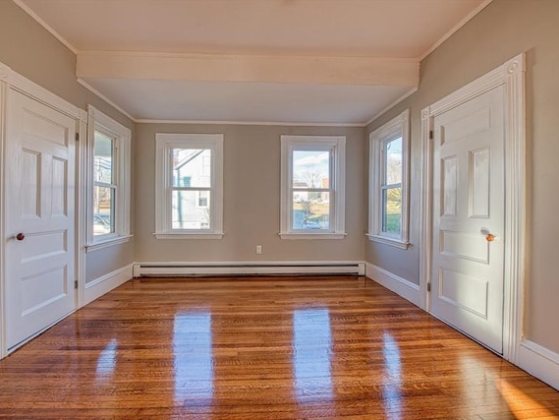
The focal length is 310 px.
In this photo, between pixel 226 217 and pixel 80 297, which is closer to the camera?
pixel 80 297

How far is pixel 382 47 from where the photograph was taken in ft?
9.72

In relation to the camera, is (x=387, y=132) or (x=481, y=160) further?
(x=387, y=132)

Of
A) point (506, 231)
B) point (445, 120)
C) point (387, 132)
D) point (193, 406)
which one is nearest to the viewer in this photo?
point (193, 406)

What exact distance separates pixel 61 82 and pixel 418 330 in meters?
3.79

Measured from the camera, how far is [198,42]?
2795 millimetres

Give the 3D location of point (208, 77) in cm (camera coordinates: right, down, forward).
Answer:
(-71, -132, 300)

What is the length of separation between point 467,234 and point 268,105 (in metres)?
2.53

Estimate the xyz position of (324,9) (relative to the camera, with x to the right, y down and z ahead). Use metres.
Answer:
(0.34, -1.54, 2.37)

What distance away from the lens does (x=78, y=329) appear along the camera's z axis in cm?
251

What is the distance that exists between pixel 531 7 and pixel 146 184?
433 centimetres

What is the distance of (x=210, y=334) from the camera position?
2.45 metres

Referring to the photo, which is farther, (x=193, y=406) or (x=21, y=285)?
(x=21, y=285)

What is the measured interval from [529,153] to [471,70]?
0.90 m

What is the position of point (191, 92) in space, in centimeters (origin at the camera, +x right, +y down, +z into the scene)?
(-97, -128, 330)

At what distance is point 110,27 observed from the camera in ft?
8.28

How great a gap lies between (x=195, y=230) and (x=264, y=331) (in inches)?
92.4

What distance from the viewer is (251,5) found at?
7.54 ft

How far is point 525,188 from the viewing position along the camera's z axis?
2.03 metres

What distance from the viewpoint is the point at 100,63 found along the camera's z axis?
289 centimetres

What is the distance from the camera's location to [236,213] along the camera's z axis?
4.51 metres

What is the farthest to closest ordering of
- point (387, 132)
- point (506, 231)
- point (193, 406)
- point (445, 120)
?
1. point (387, 132)
2. point (445, 120)
3. point (506, 231)
4. point (193, 406)

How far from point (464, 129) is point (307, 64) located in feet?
5.11
